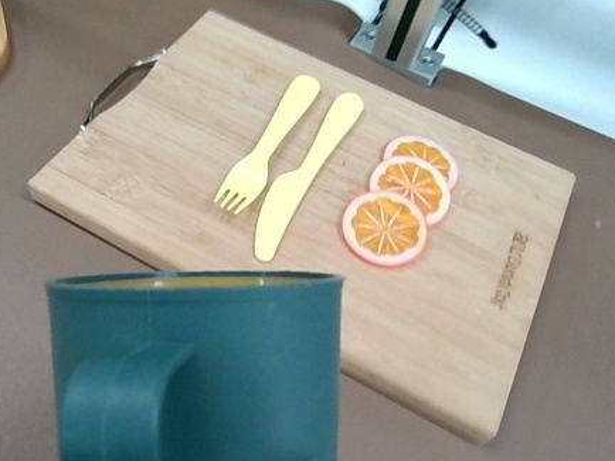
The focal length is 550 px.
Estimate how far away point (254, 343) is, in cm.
11.7
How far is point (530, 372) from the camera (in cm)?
35.1
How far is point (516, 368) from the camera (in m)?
0.334
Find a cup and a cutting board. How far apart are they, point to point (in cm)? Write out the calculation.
Cup: pixel (197, 376), depth ~ 11.5 cm
Cutting board: pixel (434, 326), depth ~ 34.1 cm
Difference across the image ~ 13.3 cm
Depth difference = 34.1 - 11.5 = 22.6 cm
Total distance = sqrt(difference across the image**2 + depth difference**2) = sqrt(13.3**2 + 22.6**2) = 26.2 cm
